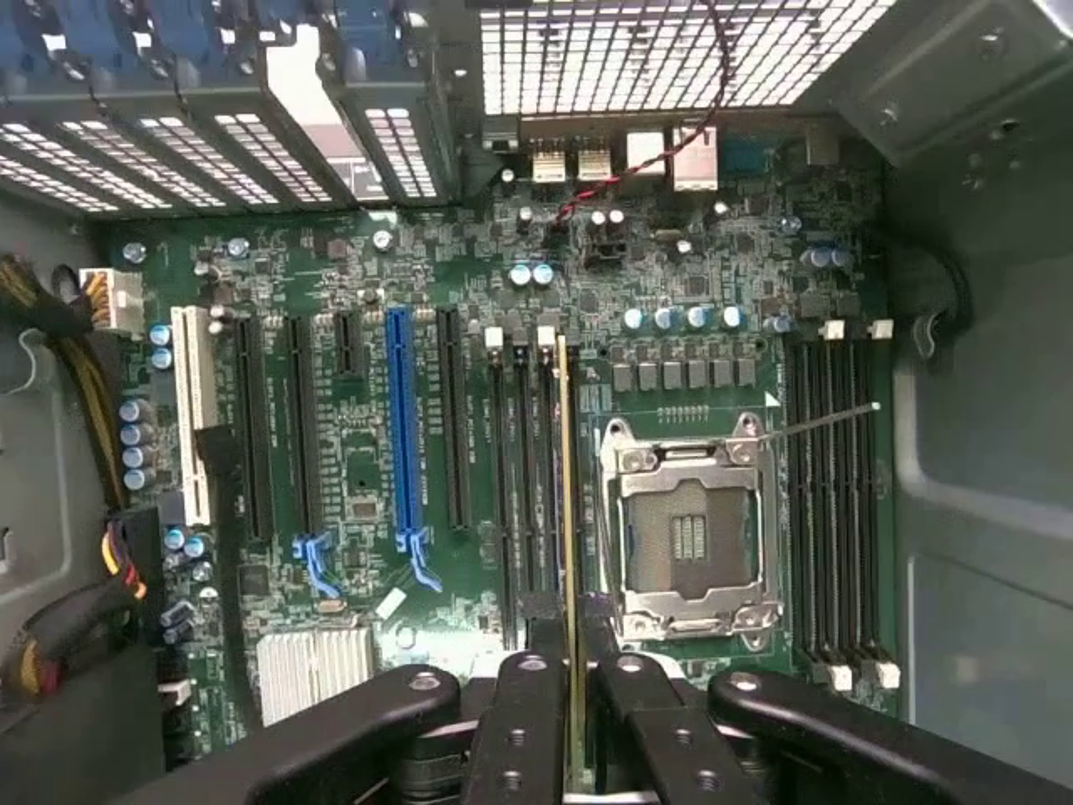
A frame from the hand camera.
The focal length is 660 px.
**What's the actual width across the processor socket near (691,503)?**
Around 74 millimetres.

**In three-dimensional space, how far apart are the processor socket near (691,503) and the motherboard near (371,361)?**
Around 146 millimetres.

